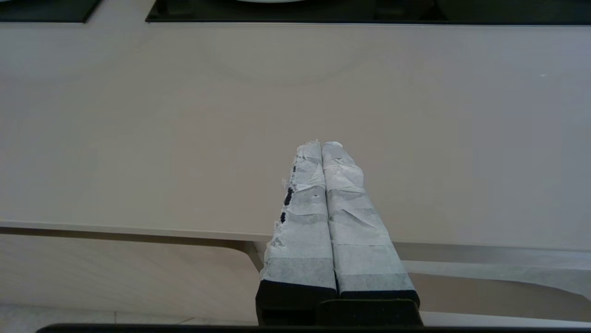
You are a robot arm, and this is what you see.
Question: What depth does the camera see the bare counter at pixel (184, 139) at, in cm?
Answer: 30.0

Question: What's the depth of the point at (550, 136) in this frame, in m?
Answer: 0.287

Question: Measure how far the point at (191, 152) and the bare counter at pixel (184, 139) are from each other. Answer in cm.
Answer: 1.9

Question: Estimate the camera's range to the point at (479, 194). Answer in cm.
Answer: 25.7

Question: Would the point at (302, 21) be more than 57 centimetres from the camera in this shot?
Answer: no

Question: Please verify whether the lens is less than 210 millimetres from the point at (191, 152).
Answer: no

